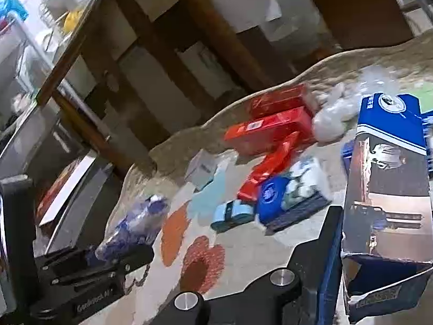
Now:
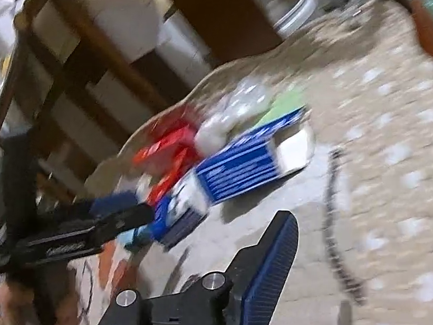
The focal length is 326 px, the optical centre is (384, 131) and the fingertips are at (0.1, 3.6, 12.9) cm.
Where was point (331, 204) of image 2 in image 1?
out of view
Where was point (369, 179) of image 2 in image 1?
out of view
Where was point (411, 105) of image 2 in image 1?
out of view
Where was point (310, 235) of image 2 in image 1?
out of view
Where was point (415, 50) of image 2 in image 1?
out of view
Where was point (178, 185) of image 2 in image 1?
[299, 167]
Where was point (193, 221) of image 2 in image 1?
[314, 207]
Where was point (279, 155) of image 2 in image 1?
out of view
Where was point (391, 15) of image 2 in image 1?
out of view
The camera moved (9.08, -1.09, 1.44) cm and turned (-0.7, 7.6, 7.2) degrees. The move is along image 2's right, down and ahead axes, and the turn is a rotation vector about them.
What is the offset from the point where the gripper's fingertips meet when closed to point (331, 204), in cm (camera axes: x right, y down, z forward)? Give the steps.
Match in image 1: out of view, so can't triangulate
Estimated depth ≈ 21.5 cm
Right of the camera ≈ -3.6 cm
Down from the camera ≈ 5.0 cm
Offset = (right, down, depth) - fingertips = (-3.6, 5.0, 21.5) - (0.1, 3.6, 12.9) = (-3.7, 1.4, 8.6) cm
Is that point where the fingertips would close? no
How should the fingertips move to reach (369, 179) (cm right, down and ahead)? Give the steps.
Match in image 1: out of view, so can't triangulate
Estimated depth ≈ 21.3 cm
Right of the camera = (x - centre x) · depth / focal length = (369 - 384) · 21.3 / 326 = -1.0 cm
Down from the camera = (y - centre y) · depth / focal length = (179 - 131) · 21.3 / 326 = 3.1 cm
Offset = (right, down, depth) - fingertips = (-1.0, 3.1, 21.3) - (0.1, 3.6, 12.9) = (-1.1, -0.5, 8.4) cm
Is that point where the fingertips would close? no
